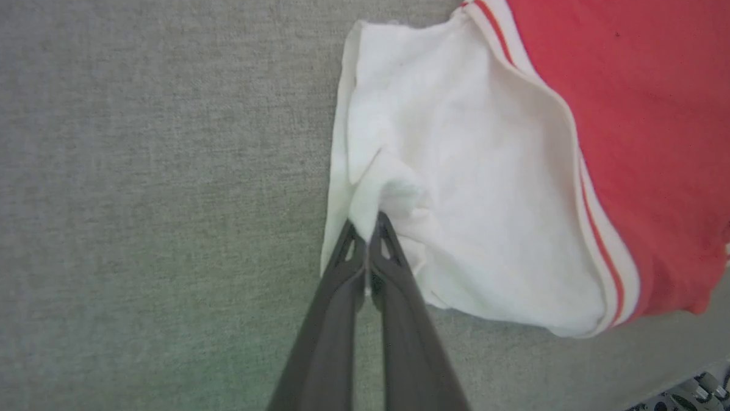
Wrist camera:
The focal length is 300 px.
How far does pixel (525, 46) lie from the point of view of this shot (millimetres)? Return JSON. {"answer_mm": 127}
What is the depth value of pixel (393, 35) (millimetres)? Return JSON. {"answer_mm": 115}
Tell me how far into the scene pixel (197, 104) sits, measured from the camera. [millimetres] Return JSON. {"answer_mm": 103}
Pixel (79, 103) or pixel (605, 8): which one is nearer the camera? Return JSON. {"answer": "pixel (79, 103)"}
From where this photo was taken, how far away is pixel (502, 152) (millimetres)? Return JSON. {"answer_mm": 123}
